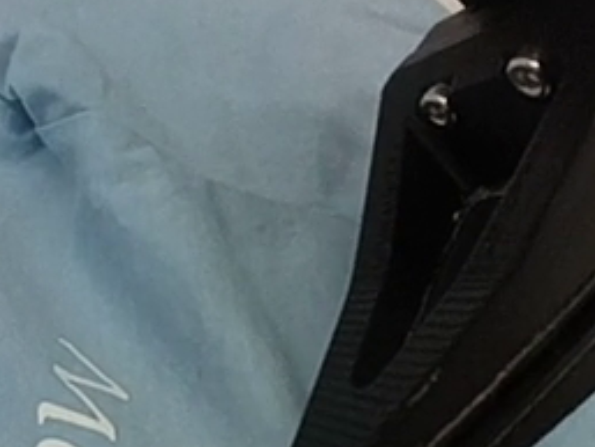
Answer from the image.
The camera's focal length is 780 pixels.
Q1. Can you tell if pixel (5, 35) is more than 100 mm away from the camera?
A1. Yep

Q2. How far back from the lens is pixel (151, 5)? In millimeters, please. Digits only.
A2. 229

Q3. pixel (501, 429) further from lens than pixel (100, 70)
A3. Nope

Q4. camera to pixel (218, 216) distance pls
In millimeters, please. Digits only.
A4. 190

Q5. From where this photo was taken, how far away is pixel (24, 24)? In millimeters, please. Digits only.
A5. 213

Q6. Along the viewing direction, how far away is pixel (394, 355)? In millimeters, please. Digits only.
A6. 104

